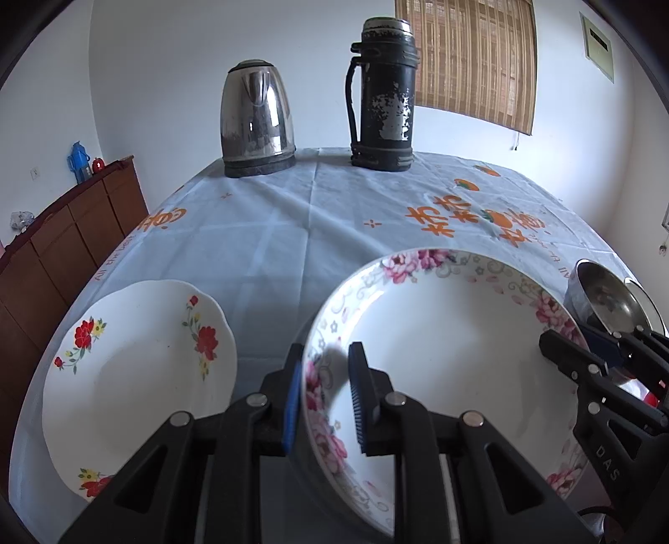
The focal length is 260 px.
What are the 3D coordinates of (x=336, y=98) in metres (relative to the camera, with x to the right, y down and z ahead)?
(0.062, -1.207, 1.329)

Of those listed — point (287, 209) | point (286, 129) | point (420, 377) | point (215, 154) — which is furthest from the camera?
point (215, 154)

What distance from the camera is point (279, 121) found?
425 millimetres

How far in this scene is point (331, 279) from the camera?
0.220 m

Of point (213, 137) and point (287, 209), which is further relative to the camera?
point (213, 137)

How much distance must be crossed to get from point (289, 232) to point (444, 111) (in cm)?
178.4

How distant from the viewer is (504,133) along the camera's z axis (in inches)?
52.20

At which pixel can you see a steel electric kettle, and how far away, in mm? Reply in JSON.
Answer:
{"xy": [256, 119], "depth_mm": 397}

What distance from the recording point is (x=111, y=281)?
22.4 cm

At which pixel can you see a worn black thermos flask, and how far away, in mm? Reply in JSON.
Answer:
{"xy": [385, 96], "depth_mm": 359}

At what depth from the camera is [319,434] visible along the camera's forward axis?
0.084 meters

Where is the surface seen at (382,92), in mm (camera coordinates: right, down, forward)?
(100, -348, 356)

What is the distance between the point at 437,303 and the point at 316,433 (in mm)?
121

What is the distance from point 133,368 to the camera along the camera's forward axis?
0.143 metres

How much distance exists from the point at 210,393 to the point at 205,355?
0.095 ft

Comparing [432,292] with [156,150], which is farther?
[156,150]

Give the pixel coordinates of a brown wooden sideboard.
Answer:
(63, 247)

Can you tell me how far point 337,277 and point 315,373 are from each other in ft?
0.406

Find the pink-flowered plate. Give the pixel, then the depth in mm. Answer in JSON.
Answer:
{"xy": [452, 334], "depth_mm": 152}

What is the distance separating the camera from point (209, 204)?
0.358 meters

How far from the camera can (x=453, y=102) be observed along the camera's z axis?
1.281m

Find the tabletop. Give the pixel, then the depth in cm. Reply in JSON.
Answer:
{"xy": [293, 234], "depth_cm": 27.7}
